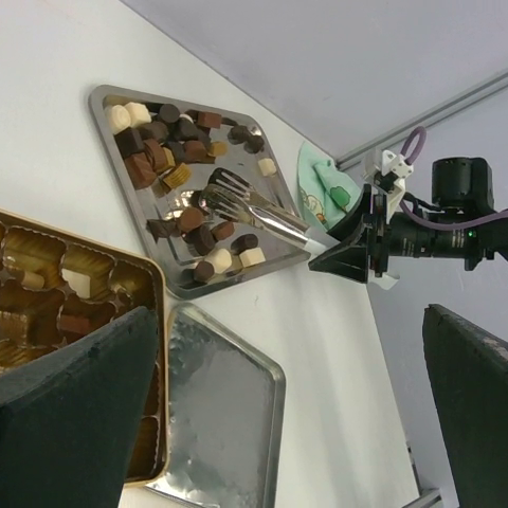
Query: Where should a robot be, left or right of the silver tray at (169,253), to pull it away from the side edge of the picture it's nearest?
Result: right
Query: Nudging the chocolate at (129,140) so it sits further from the image's vertical centre line means moving it which way, right or left?
Result: left
